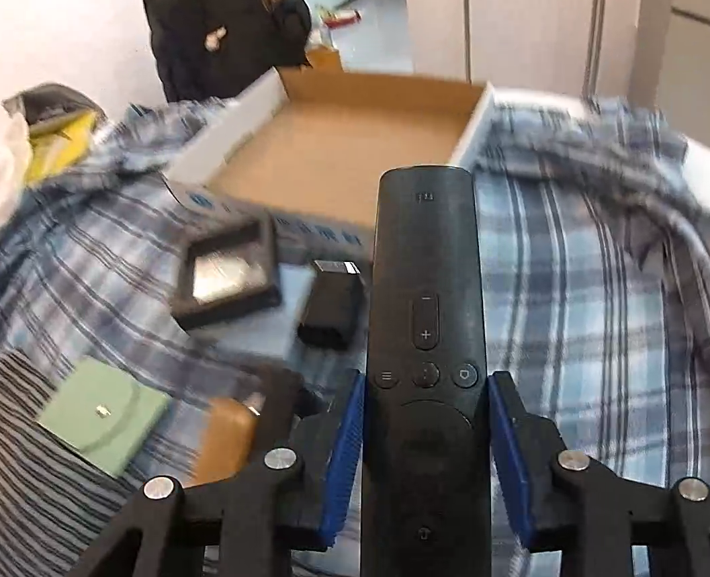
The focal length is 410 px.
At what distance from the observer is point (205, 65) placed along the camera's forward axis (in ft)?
4.423

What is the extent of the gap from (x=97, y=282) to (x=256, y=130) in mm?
224

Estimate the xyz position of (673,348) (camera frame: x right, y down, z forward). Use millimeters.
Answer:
(186, 38, 189)

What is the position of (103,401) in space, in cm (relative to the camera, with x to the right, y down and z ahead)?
(-17.4, 7.6, 23.5)

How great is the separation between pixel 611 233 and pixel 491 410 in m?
0.216

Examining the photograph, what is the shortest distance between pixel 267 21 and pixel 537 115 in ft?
4.348

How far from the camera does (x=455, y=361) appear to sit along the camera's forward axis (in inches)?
4.49

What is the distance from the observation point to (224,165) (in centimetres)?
38.5

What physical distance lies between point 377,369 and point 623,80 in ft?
5.748

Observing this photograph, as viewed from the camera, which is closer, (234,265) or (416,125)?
(234,265)

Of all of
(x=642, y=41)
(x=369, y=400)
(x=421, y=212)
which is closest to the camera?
(x=369, y=400)

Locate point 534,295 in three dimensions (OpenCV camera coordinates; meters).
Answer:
(0.110, 0.005, 0.238)

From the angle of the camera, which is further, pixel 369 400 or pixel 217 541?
pixel 369 400

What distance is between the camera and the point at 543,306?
0.231 m

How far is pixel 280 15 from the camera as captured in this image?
4.088 ft

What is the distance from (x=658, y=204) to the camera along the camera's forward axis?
210 millimetres

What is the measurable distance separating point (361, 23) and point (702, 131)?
2.719 meters

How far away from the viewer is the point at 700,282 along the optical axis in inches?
7.16

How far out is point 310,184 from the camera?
1.111 ft

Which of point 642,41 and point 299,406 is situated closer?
point 299,406

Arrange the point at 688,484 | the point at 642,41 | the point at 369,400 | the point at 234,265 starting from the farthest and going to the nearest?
the point at 642,41 > the point at 234,265 > the point at 369,400 > the point at 688,484

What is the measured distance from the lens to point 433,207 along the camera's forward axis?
14.2 cm

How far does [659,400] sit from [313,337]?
20.1 cm
